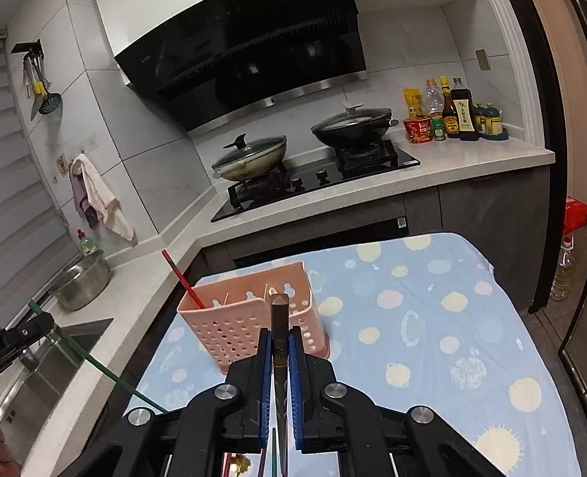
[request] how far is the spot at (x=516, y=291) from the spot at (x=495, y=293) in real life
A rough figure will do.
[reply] 82 cm.
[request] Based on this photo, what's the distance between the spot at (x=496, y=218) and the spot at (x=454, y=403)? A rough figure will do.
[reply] 78 cm.
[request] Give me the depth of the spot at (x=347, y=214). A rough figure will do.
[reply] 84 cm.
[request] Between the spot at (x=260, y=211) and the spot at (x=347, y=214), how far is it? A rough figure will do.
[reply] 28 cm.
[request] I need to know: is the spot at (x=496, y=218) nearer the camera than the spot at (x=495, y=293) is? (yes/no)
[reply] No.
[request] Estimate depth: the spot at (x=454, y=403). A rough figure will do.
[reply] 25 cm.
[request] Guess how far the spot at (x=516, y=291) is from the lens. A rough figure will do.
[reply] 89 cm.
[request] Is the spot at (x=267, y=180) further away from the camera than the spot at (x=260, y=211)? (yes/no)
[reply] Yes.
